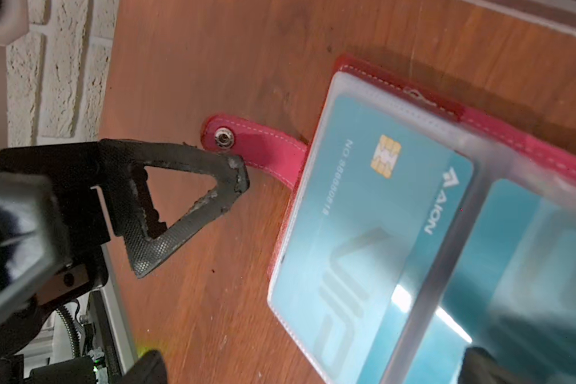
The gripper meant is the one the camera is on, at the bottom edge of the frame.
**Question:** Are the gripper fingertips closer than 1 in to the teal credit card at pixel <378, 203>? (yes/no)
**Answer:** no

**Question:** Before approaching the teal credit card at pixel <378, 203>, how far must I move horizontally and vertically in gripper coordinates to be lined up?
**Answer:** right 0.9 in; up 0.8 in

